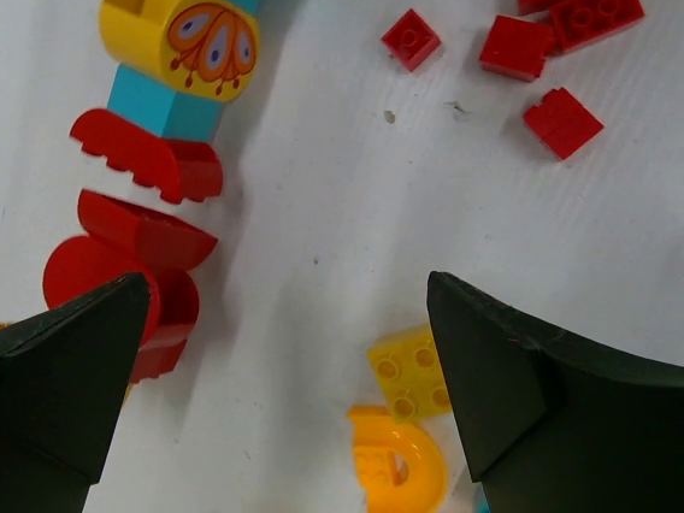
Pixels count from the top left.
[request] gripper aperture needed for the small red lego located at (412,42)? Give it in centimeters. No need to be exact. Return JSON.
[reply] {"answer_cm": 2}
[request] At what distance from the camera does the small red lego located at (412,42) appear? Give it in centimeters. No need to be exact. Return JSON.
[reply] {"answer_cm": 18}
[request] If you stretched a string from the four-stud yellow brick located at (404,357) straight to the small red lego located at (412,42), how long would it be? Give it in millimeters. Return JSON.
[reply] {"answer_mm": 119}
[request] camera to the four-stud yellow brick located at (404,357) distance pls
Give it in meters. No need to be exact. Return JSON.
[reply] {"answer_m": 0.18}
